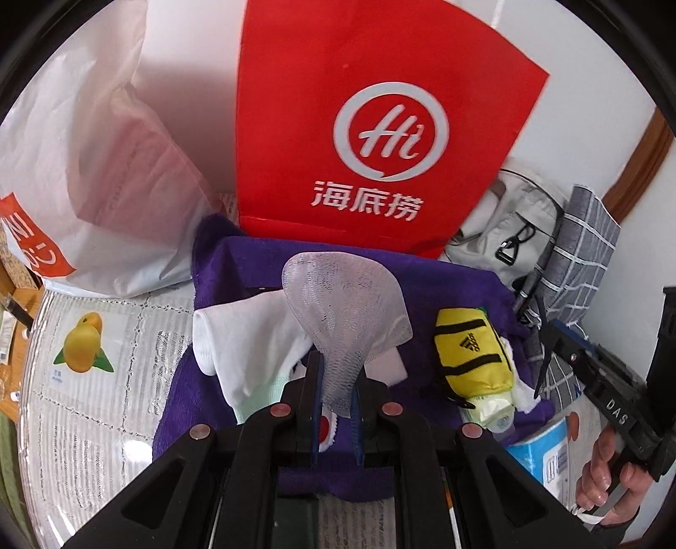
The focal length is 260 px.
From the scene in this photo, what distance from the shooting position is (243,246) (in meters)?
0.229

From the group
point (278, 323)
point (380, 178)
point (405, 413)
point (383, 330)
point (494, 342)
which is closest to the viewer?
point (405, 413)

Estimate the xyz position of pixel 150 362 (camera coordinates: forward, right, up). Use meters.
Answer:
(0.181, -0.161, -0.061)

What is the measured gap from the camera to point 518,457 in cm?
16.5

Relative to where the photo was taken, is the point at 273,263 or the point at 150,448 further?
the point at 273,263

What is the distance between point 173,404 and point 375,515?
0.183 m

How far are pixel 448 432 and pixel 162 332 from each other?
0.232m

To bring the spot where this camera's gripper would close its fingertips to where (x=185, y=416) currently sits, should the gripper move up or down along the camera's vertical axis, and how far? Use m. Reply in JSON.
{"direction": "down", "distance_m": 0.047}

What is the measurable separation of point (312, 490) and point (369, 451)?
0.109m

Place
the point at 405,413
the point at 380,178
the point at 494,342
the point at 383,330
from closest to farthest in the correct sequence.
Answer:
1. the point at 405,413
2. the point at 383,330
3. the point at 380,178
4. the point at 494,342

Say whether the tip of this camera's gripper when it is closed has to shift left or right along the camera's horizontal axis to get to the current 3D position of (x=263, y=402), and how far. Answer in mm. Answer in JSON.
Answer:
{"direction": "left", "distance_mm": 44}

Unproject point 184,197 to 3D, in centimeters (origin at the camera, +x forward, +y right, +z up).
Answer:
(18.0, -12.4, 8.0)

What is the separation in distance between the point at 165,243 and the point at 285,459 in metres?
0.192

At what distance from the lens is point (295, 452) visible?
65 millimetres

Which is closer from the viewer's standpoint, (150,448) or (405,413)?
(405,413)

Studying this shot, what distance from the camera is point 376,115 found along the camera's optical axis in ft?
0.481

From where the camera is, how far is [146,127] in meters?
0.115

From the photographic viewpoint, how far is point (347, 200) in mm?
212

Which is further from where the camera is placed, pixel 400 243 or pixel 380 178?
pixel 400 243

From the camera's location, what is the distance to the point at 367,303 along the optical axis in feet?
0.472

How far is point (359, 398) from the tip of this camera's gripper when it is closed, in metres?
0.045

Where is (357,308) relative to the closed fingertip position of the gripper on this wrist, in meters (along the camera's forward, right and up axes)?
(0.009, 0.013, 0.027)

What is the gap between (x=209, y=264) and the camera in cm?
21.0

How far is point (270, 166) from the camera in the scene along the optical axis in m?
0.180

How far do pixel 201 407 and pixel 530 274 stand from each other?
39.3 cm

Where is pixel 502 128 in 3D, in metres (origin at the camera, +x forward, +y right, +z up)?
(0.146, 0.138, 0.135)

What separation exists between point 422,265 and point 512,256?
0.439 feet
